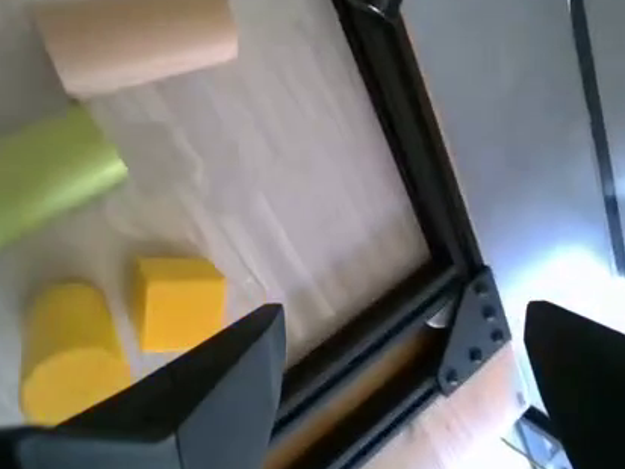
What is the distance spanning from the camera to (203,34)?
18.0cm

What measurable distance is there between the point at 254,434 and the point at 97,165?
0.409 ft

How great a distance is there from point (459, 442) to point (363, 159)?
0.222 metres

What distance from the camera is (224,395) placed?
0.072 meters

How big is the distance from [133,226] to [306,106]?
0.306 feet

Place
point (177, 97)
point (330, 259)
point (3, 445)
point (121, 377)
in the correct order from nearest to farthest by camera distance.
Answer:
point (3, 445), point (121, 377), point (177, 97), point (330, 259)

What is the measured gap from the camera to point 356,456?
10.97 inches

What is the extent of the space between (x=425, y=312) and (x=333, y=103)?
0.417 ft

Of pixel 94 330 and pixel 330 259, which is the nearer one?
pixel 94 330

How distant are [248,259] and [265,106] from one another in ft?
0.233

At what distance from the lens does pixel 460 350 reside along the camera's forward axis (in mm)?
296

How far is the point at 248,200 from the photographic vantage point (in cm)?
23.2

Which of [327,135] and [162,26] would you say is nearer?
[162,26]

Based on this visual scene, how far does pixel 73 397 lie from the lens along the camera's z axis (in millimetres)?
156

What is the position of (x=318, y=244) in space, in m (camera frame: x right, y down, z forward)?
(0.004, 0.005, 0.254)

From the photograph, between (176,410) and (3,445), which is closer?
(3,445)

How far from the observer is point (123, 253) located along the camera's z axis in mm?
213

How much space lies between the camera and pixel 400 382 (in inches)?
11.36

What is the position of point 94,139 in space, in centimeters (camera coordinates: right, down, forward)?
(-7.3, -3.2, 17.4)

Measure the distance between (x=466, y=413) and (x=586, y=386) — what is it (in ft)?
0.936

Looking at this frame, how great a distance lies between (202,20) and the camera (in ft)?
0.588

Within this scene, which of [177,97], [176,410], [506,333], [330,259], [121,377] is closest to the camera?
[176,410]

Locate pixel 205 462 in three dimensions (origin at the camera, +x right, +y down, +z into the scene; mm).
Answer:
(-14, 31, 67)
